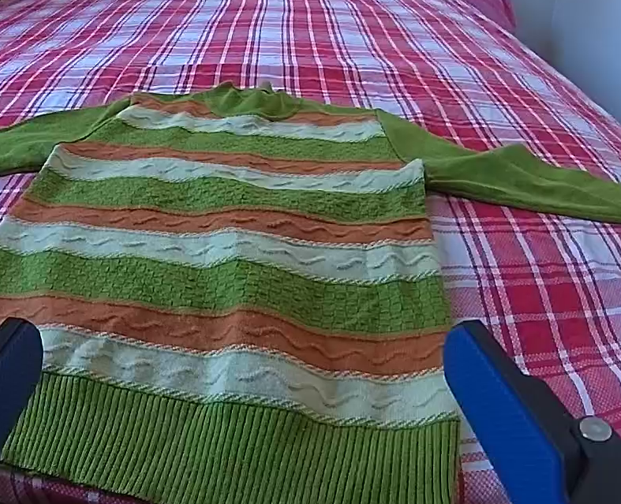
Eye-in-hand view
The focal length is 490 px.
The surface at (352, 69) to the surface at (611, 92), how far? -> ~1506 mm
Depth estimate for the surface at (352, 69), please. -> I'd estimate 734 mm.
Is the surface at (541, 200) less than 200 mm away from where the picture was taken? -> No.
